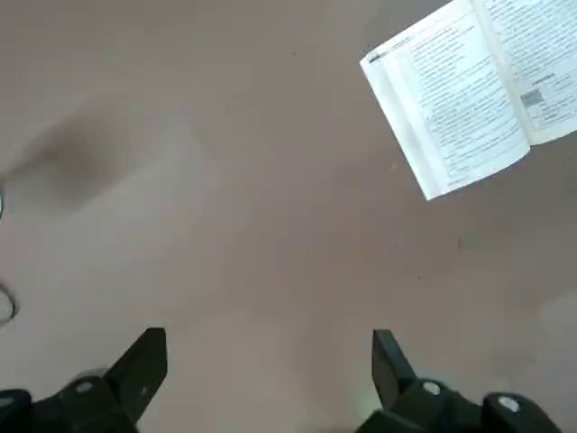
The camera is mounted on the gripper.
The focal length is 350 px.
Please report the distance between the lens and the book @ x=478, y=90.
Approximately 48.3 cm
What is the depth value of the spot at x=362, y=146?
Approximately 53.4 cm
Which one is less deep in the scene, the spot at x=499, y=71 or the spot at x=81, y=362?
The spot at x=499, y=71
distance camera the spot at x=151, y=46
Approximately 49.5 cm
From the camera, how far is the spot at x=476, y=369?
Approximately 64.1 cm
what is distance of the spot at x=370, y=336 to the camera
Approximately 62.4 cm
